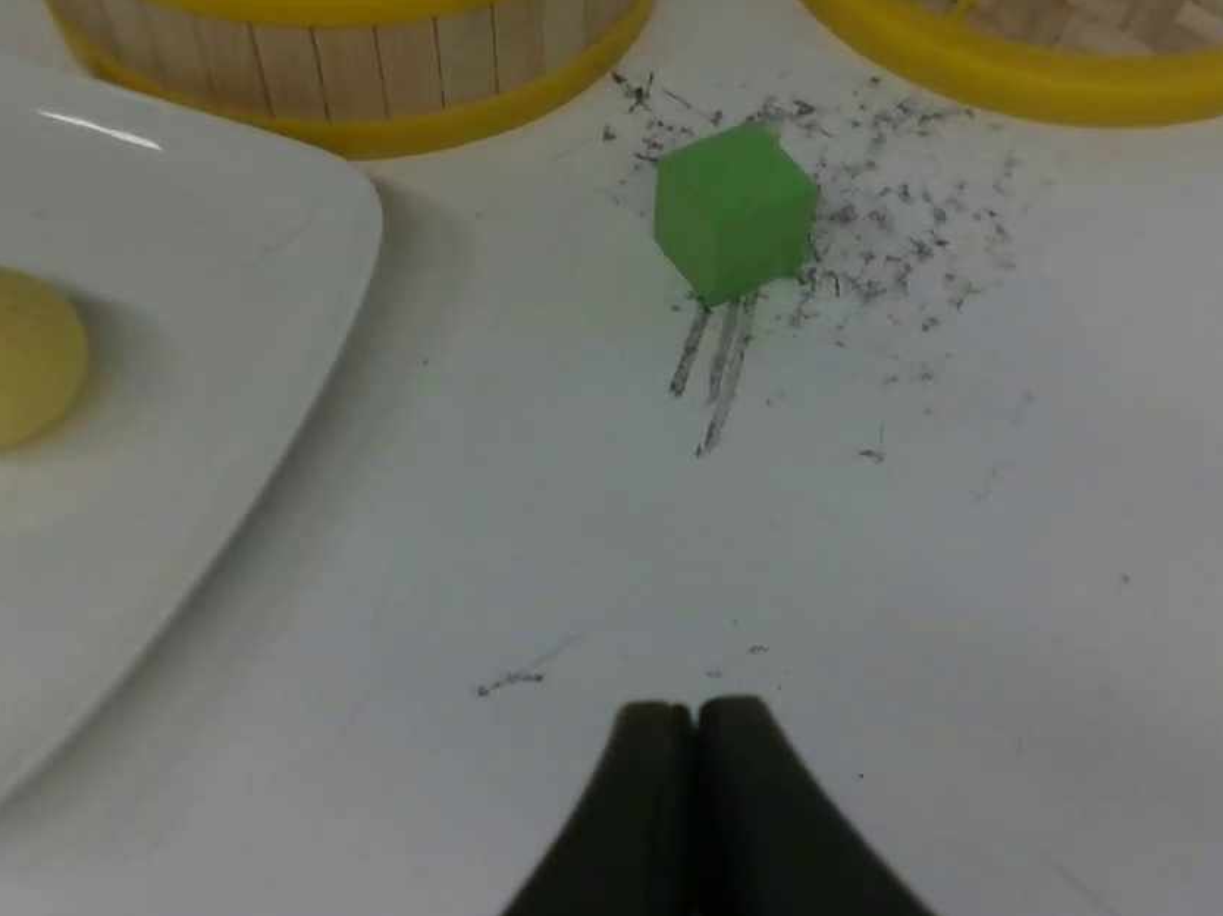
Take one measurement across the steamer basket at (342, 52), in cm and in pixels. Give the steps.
True span ≈ 18.9 cm
Edges: (60, 31), (640, 31)
Span in pixels = 640 - 60 = 580 px
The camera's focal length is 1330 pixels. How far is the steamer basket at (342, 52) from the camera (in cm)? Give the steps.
Depth = focal length · true span / span in pixels = 1330 · 18.9 / 580 = 43.3 cm
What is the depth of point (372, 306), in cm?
39.9
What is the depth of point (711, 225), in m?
0.378
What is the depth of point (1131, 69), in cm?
44.9
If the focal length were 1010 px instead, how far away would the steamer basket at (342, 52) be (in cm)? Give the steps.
Depth = focal length · true span / span in pixels = 1010 · 18.9 / 580 = 32.9 cm
